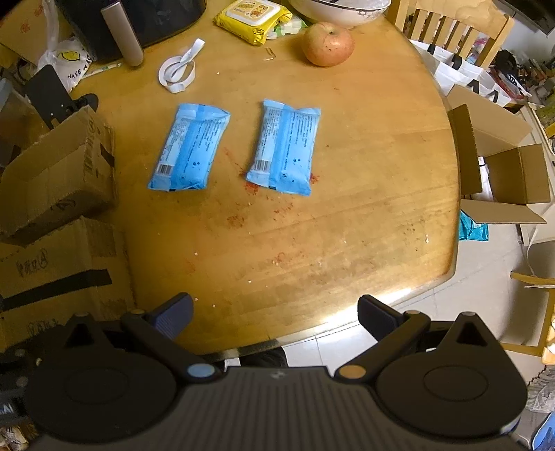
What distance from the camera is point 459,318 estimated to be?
72 mm

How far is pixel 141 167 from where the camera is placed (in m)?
0.310

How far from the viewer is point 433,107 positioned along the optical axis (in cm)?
33.0

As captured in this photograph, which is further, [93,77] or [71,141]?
[93,77]

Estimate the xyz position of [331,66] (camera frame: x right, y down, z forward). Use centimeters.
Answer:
(8.8, -26.2, 33.5)

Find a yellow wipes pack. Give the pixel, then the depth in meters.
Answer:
(253, 17), 0.302 meters

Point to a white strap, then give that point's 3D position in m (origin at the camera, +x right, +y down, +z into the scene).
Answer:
(178,69), at (-0.149, -0.252, 0.317)

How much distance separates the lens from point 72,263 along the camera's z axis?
20.5cm

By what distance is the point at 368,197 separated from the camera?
1.006ft

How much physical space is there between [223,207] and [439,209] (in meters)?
0.292

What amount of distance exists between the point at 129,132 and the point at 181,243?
196 mm

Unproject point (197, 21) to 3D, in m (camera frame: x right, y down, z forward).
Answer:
(-0.151, -0.409, 0.353)

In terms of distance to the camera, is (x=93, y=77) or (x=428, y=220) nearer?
(x=428, y=220)

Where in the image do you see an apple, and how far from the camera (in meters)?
(328, 43), 0.272 meters

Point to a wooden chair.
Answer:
(451,27)

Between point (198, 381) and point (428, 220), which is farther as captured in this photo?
point (428, 220)

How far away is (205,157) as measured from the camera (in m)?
0.296

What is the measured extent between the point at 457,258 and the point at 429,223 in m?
1.008

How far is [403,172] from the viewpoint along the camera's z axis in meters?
0.312

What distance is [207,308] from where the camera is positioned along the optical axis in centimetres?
28.7

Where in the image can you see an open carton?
(500, 166)

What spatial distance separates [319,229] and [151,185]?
0.216 m
